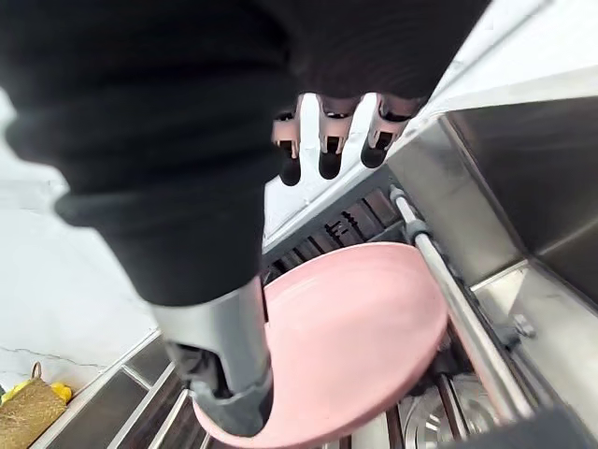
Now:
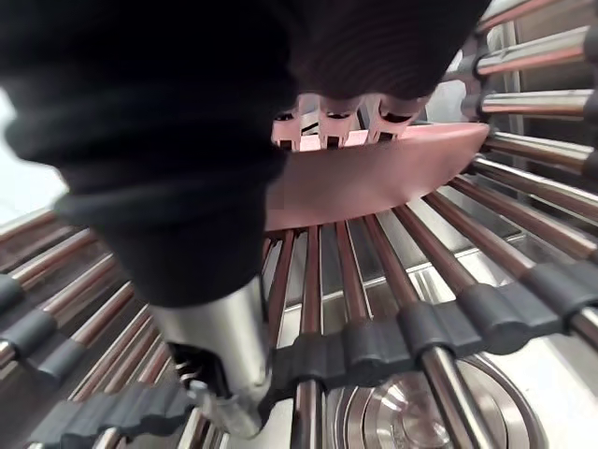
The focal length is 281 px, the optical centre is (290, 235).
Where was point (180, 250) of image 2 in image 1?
on the gripper
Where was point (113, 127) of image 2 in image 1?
on the gripper
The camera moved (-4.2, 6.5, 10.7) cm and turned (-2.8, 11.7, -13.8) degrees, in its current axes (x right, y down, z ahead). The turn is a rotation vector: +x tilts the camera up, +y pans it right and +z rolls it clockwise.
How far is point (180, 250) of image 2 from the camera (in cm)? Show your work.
In image 1: it moves with the camera, so can't triangulate
Depth by eye ≈ 5.0 cm
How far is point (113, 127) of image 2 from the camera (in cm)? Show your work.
In image 1: it moves with the camera, so can't triangulate
Depth by eye ≈ 4.0 cm
